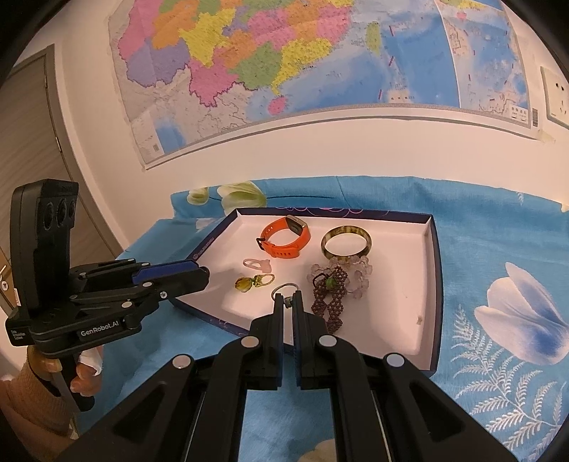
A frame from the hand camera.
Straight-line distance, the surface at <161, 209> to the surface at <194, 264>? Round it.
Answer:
It's about 61cm.
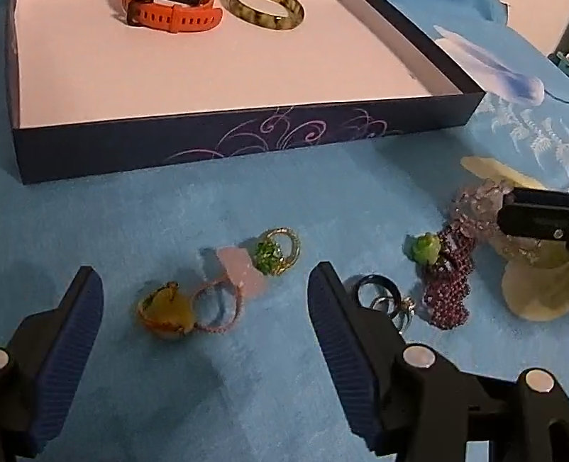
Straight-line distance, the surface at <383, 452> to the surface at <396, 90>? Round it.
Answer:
It's about 27cm.
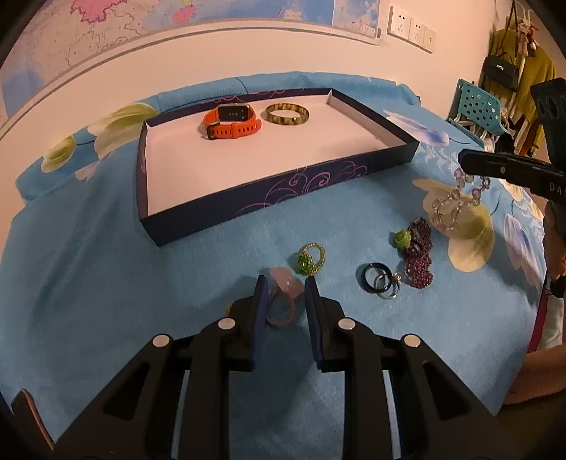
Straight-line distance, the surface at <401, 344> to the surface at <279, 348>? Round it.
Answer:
It's about 7cm.
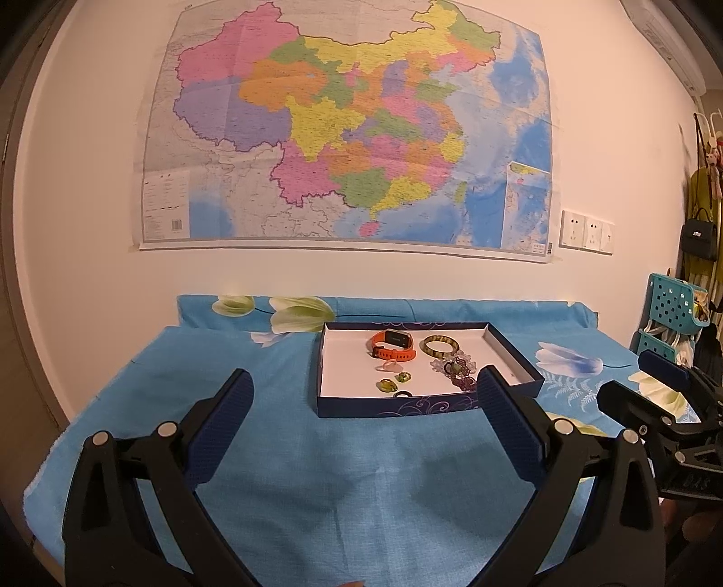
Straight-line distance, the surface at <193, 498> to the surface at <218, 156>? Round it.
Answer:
It's about 54cm.
